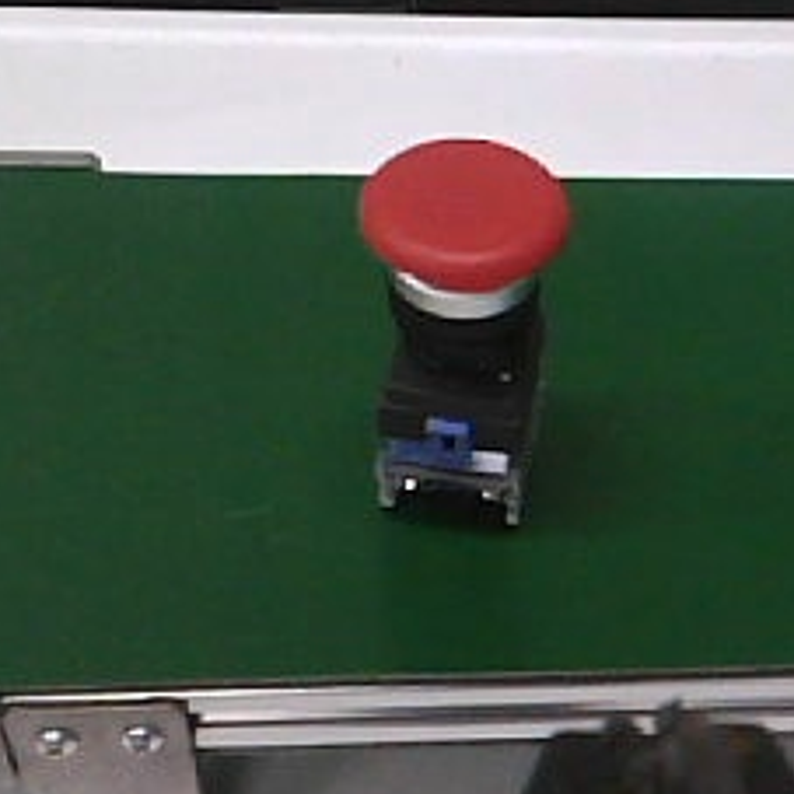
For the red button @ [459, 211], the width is 3.7 cm.
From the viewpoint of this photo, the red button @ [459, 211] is 30.6 cm away.
